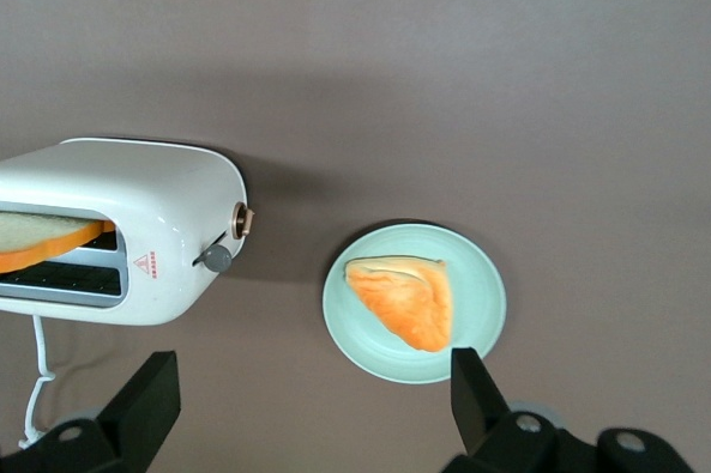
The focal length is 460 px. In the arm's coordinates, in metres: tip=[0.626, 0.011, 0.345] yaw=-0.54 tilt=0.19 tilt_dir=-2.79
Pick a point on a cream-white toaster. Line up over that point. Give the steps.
Cream-white toaster: pixel (140, 214)
Where the gripper would land: (378, 147)
Offset right in the image ≈ -0.177 m
Offset up in the image ≈ -0.022 m
Image right, in the arm's axes = (cos(yaw), sin(yaw)) = (cos(-0.54), sin(-0.54)) = (0.858, -0.514)
Image up, in the arm's axes = (-sin(yaw), cos(yaw)) = (0.514, 0.858)
Move = offset right × image right + offset up × image up = -0.177 × (0.858, -0.514) + (-0.022) × (0.514, 0.858) = (-0.163, 0.072) m
Goal = tip + move = (0.626, 0.011) + (-0.163, 0.072) = (0.463, 0.083) m
Distance to move = √((-0.163)² + 0.072²) = 0.178 m
Lined up before moving (within 0.02 m)? 0.178 ≥ 0.02, so no
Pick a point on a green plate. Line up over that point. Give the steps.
Green plate: pixel (487, 295)
Where the gripper would land: (378, 147)
Offset right in the image ≈ 0.121 m
Offset up in the image ≈ -0.167 m
Image right, in the arm's axes = (cos(yaw), sin(yaw)) = (cos(-0.54), sin(-0.54)) = (0.858, -0.514)
Image up, in the arm's axes = (-sin(yaw), cos(yaw)) = (0.514, 0.858)
Move = offset right × image right + offset up × image up = 0.121 × (0.858, -0.514) + (-0.167) × (0.514, 0.858) = (0.018, -0.205) m
Goal = tip + move = (0.626, 0.011) + (0.018, -0.205) = (0.644, -0.194) m
Distance to move = √(0.018² + (-0.205)²) = 0.206 m
Lined up before moving (within 0.02 m)? 0.206 ≥ 0.02, so no
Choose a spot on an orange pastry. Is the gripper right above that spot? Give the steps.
Orange pastry: pixel (405, 299)
Where the gripper would land: (378, 147)
Offset right in the image ≈ 0.031 m
Offset up in the image ≈ -0.154 m
Image right, in the arm's axes = (cos(yaw), sin(yaw)) = (cos(-0.54), sin(-0.54)) = (0.858, -0.514)
Image up, in the arm's axes = (-sin(yaw), cos(yaw)) = (0.514, 0.858)
Move = offset right × image right + offset up × image up = 0.031 × (0.858, -0.514) + (-0.154) × (0.514, 0.858) = (-0.053, -0.148) m
Goal = tip + move = (0.626, 0.011) + (-0.053, -0.148) = (0.573, -0.137) m
Distance to move = √((-0.053)² + (-0.148)²) = 0.157 m
Lined up (within 0.02 m)? 0.157 ≥ 0.02, so no
